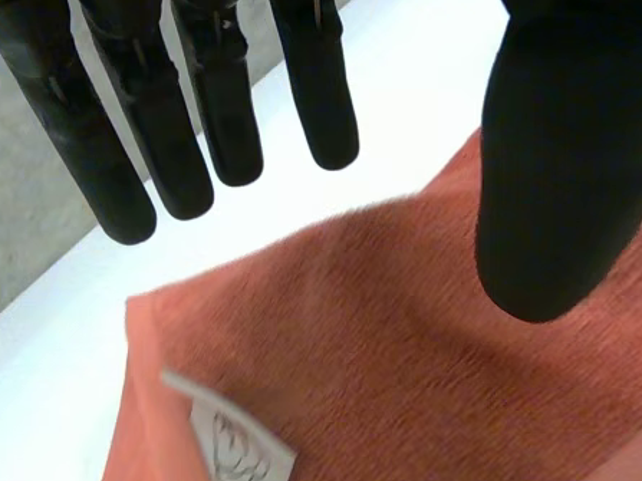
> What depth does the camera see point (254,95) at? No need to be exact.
66 centimeters
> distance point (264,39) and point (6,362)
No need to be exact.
48 centimeters
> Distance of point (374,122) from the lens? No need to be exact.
38 centimeters
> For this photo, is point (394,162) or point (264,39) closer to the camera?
Point (394,162)
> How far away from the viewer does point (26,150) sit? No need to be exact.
57 centimeters
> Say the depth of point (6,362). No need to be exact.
43 centimeters
